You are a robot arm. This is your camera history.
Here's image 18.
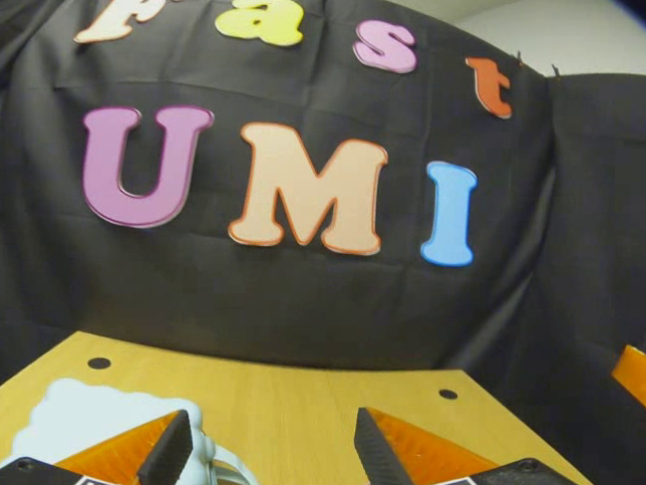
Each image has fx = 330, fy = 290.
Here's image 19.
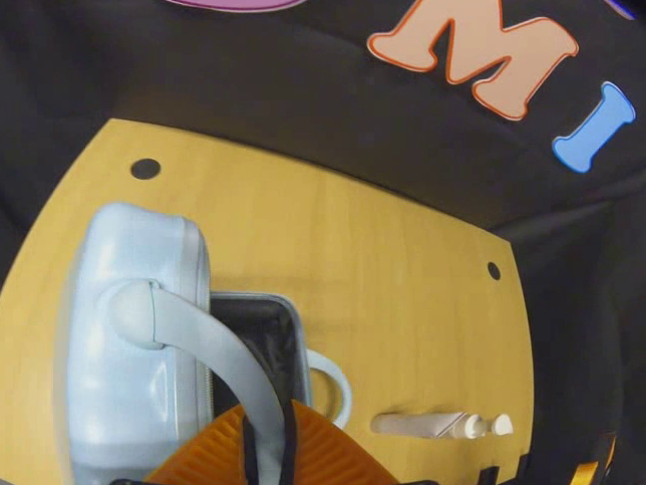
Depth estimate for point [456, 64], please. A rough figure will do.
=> 16 in
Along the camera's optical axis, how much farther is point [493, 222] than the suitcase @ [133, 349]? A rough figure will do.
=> 27 in
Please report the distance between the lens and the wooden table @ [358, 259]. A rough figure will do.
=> 24 in
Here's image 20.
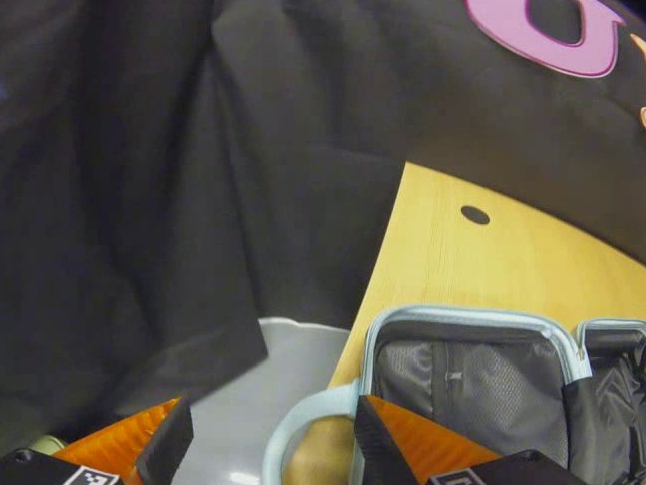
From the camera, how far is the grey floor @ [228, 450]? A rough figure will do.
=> 25 in
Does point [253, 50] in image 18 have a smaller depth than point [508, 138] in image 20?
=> no
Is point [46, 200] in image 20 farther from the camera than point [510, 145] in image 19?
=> no
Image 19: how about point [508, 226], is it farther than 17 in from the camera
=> yes
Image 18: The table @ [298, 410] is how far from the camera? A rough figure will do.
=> 22 in
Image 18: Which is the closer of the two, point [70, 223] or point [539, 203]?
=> point [70, 223]
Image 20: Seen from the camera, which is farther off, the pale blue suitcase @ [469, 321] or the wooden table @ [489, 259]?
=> the wooden table
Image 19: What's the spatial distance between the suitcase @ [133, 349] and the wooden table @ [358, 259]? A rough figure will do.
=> 20 in
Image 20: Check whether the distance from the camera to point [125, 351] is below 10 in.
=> no
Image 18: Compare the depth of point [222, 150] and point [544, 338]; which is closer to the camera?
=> point [222, 150]
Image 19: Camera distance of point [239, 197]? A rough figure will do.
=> 22 in
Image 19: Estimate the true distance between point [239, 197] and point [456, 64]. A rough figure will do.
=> 18 in
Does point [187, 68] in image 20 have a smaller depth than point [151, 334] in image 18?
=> yes
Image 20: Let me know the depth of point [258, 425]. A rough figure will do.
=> 29 in
